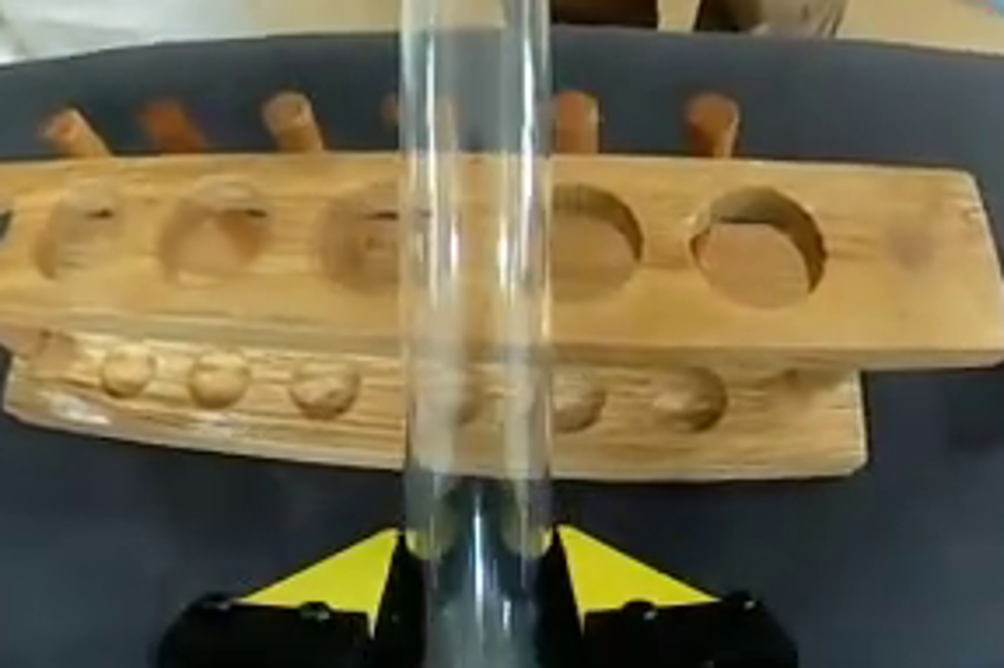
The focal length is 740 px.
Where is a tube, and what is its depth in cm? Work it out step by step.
Pixel: (470, 40)
Edges: (406, 413), (546, 411)
Size in the image = √((546 - 406)² + (413 - 411)²) = 140 px
True size ≈ 1.9 cm
Distance from the camera = focal length × true size / size in the image = 740 × 1.9 / 140 = 10.0 cm
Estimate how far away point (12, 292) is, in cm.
11.7
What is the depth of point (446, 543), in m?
0.096
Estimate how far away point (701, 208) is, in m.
0.112
